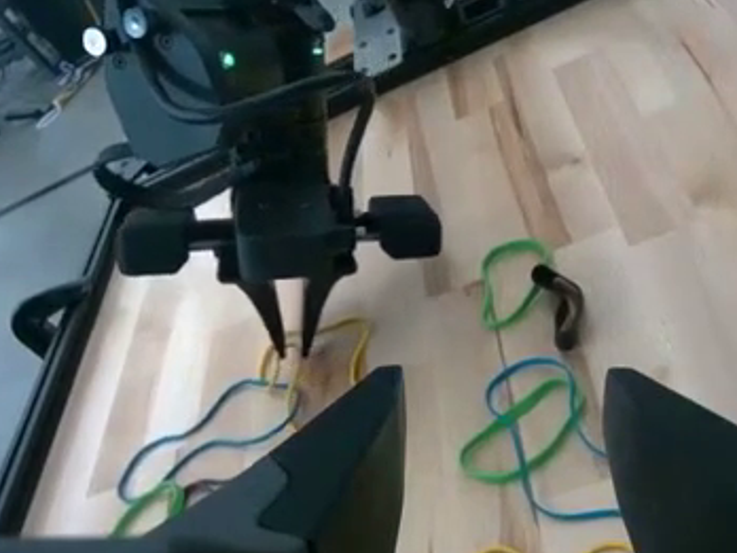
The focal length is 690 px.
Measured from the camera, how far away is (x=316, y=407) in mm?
435

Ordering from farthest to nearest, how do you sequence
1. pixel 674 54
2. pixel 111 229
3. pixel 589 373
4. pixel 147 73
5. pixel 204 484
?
pixel 111 229
pixel 674 54
pixel 204 484
pixel 589 373
pixel 147 73

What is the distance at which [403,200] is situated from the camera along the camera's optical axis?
16.99 inches

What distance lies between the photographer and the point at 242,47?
1.053 ft

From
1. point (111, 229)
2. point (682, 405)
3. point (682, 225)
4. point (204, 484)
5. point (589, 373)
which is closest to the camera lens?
point (682, 405)

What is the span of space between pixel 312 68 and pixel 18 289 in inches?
115.74

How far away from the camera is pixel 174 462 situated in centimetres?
46.8

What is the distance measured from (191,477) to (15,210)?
3483 mm

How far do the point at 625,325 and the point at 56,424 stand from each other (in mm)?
441

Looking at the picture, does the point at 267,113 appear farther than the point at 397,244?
No

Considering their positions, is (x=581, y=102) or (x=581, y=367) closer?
(x=581, y=367)

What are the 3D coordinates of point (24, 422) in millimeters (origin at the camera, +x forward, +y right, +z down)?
(558, -264, 113)

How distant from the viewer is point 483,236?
0.459 meters

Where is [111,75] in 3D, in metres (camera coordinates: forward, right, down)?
(0.319, -0.114, -0.090)

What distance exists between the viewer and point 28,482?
1.713ft

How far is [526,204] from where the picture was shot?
45.9 centimetres

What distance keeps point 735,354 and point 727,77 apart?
224mm

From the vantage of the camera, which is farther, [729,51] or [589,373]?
[729,51]

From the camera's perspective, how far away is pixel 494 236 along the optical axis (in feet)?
1.491

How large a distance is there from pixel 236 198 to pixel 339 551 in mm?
326

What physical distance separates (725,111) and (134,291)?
0.507 m

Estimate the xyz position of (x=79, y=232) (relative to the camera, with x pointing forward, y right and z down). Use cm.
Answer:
(302.6, -120.5, -18.7)

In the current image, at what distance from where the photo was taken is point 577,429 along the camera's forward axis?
334 mm
